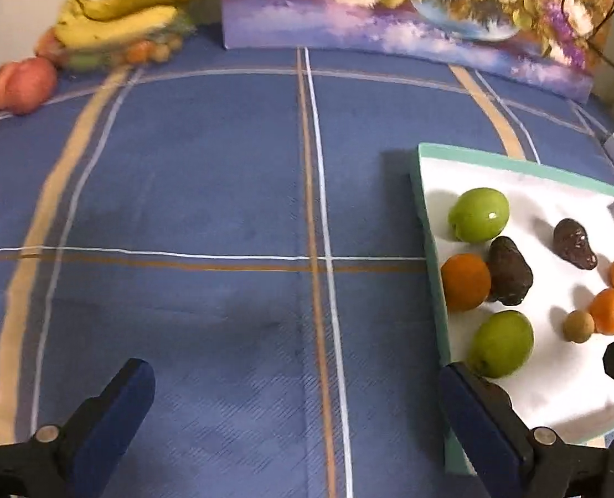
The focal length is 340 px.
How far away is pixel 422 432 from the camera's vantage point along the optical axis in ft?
0.555

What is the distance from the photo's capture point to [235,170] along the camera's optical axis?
0.255 metres

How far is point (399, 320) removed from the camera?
20.4cm

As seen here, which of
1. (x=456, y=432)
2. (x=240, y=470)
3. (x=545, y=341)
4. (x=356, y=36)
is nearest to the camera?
(x=456, y=432)

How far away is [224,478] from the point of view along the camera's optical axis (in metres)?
0.149

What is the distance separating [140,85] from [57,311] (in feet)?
0.858

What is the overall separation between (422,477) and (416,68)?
414 mm

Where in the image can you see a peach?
(21, 86)

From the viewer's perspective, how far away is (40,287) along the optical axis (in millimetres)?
193

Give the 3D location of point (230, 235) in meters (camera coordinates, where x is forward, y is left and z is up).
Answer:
(0.226, 0.051, 0.009)

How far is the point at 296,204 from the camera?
0.242m

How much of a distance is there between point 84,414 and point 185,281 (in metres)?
0.144

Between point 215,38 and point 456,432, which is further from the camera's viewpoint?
point 215,38

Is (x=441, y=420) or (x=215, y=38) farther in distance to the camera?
(x=215, y=38)

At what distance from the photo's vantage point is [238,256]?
0.219 meters

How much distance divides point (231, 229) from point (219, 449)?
142mm

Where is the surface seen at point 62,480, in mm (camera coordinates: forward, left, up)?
(44, 50, -48)

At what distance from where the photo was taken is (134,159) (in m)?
0.256
